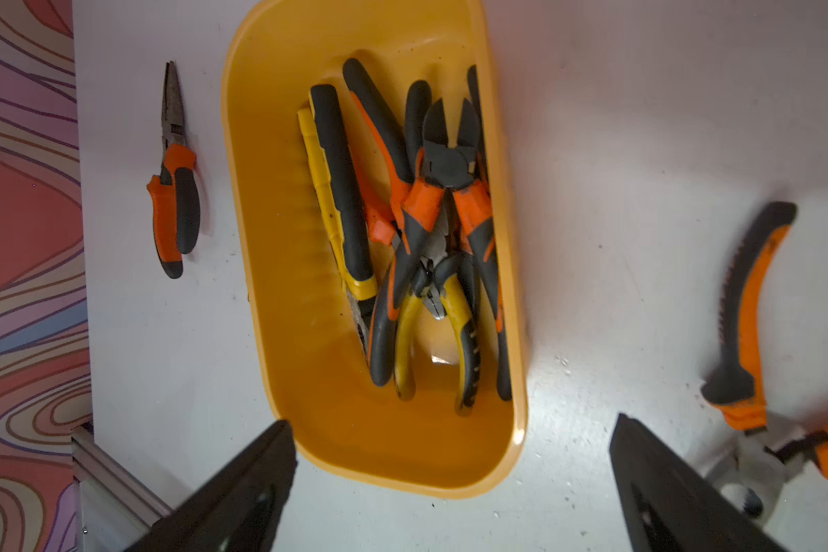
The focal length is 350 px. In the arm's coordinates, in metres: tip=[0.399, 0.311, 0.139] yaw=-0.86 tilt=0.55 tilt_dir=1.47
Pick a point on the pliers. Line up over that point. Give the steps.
Pliers: at (173, 193)
Spot straight below the gripper: (523, 352)
Error right in the image ~ -0.347 m
Error up in the image ~ 0.075 m
Image right, in the arm's axes = (cos(yaw), sin(yaw)) = (cos(-0.86), sin(-0.86)) = (0.652, -0.758)
Image up, in the arm's axes = (-sin(yaw), cos(yaw)) = (0.758, 0.652)
Move = error right * image right + error up * image up = -0.347 * (0.652, -0.758) + 0.075 * (0.758, 0.652) = (-0.169, 0.312) m
Target = tip + move = (0.399, 0.311) + (-0.169, 0.312) = (0.230, 0.623) m
Distance to move = sqrt((-0.169)**2 + 0.312**2) = 0.355 m
Lined up to begin with (within 0.02 m)? 0.355 >= 0.02, so no
